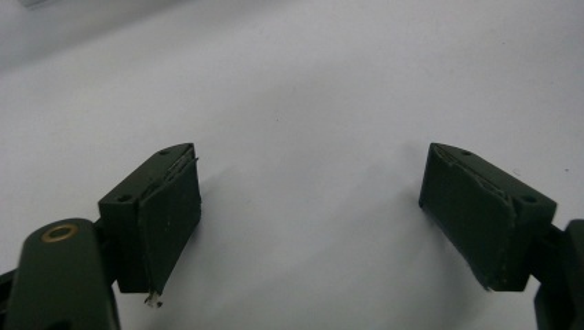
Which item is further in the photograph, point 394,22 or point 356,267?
point 394,22

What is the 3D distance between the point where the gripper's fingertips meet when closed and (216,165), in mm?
39

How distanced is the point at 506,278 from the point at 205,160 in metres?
0.099

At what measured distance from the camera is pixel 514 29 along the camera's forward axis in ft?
0.486

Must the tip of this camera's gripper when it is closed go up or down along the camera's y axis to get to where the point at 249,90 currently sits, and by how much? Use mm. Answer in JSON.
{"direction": "up", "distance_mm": 40}

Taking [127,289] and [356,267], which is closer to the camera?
[127,289]

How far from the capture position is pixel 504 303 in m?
0.091

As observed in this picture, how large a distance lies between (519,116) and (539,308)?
91mm

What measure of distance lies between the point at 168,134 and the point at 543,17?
19.2 centimetres

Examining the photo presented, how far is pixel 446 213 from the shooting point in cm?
8.6

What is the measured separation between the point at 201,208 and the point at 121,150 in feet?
0.137

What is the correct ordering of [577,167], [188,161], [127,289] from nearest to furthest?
[127,289] → [188,161] → [577,167]

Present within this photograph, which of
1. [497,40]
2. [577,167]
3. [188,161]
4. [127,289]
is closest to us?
[127,289]

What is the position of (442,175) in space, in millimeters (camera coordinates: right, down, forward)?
(44, 3, 87)

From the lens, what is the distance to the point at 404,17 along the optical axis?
0.152m

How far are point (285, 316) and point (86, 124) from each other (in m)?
0.109

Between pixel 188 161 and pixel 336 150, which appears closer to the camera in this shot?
pixel 188 161

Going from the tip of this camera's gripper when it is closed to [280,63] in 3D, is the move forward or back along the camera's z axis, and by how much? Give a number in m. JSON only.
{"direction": "forward", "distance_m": 0.024}

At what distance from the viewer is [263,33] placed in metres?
0.146

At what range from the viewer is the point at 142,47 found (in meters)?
0.141

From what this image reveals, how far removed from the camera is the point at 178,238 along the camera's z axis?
0.268 feet

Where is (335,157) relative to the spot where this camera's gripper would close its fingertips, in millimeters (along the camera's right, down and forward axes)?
(7, -10, 3)

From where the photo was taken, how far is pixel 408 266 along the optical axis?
9.9 centimetres

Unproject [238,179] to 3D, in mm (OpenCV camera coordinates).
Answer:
(-20, 5, 112)

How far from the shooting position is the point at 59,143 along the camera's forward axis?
11.8 centimetres

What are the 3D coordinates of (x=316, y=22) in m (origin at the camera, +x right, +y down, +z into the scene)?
(0.012, -0.072, 0.149)

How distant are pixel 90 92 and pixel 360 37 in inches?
4.96
